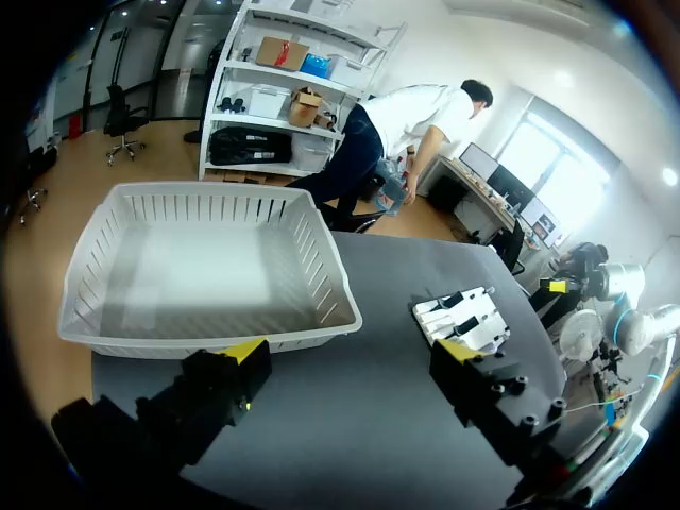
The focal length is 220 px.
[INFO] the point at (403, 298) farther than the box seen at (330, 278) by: 119mm
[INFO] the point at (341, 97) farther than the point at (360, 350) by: 1447mm
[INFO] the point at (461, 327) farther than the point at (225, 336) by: 142mm
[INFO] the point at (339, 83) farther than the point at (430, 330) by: 927mm
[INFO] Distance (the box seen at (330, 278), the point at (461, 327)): 267mm
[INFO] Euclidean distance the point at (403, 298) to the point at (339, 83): 1645mm
